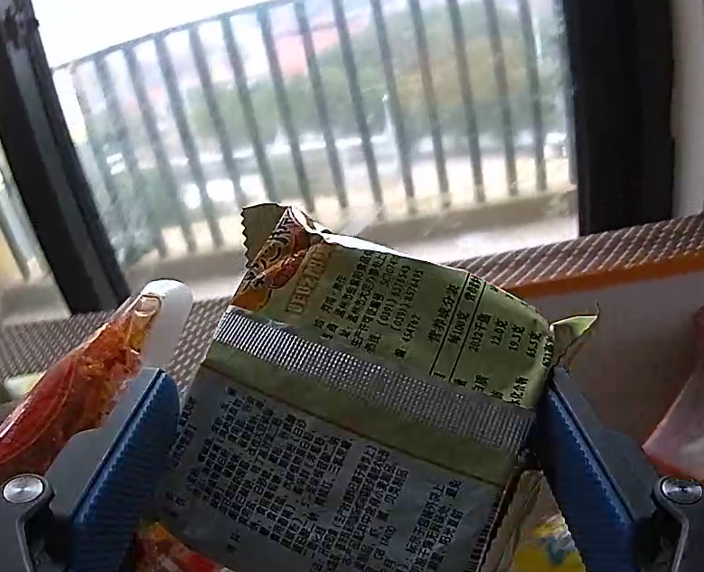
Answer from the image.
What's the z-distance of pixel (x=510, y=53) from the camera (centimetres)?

66.1 centimetres

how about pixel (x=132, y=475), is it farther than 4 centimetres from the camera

Yep

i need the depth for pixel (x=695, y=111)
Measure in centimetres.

54.2 centimetres

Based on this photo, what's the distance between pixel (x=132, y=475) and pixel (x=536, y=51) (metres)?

0.717 metres

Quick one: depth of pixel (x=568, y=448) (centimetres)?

9.2 centimetres

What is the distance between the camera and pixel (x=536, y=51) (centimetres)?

65.5 centimetres

